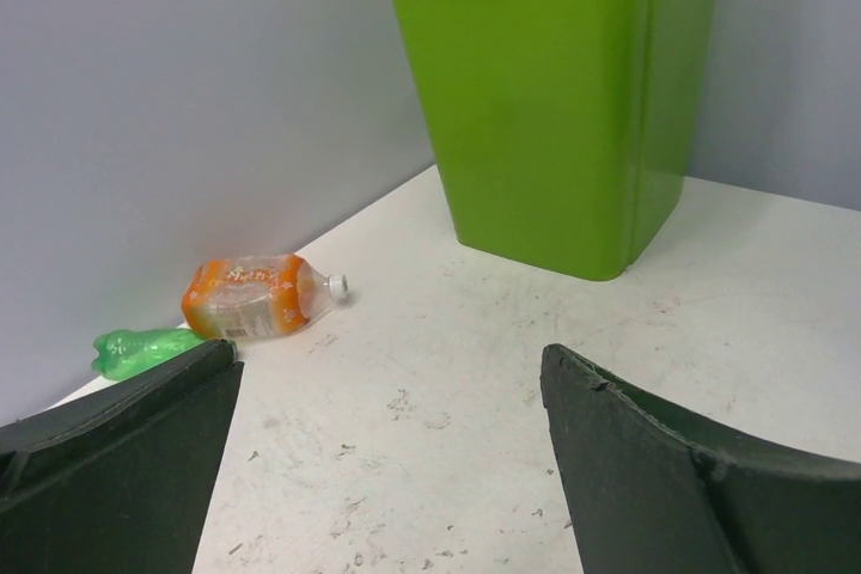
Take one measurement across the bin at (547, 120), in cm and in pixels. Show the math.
Actual size ≈ 30.0 cm
Edges: (432, 140), (690, 140)
Apparent size = 690 − 432 = 258 px
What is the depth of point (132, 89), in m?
0.577
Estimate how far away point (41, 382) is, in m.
0.626
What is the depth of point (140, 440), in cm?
9.5
